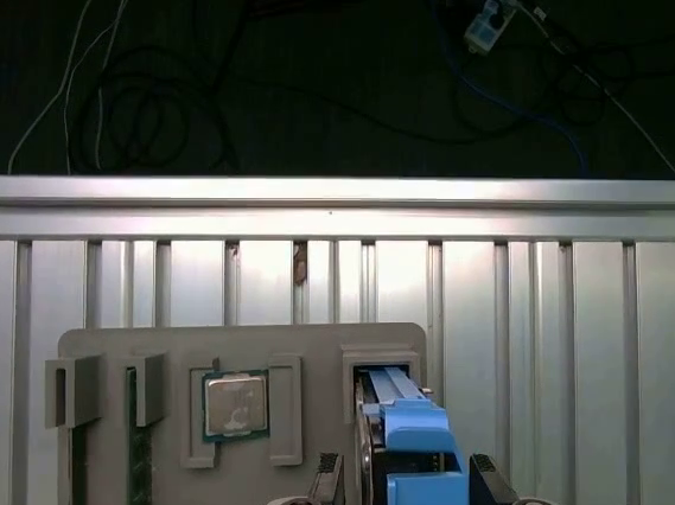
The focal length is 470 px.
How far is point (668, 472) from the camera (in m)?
0.28
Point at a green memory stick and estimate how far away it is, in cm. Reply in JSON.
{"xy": [140, 461], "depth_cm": 24.7}
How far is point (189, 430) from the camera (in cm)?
25.3
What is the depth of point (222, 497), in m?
0.26
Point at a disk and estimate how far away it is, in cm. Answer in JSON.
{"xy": [415, 498], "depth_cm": 11.5}
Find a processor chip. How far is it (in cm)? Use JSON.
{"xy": [235, 406], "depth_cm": 25.4}
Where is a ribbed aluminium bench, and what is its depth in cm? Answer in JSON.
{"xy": [593, 356], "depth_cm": 28.3}
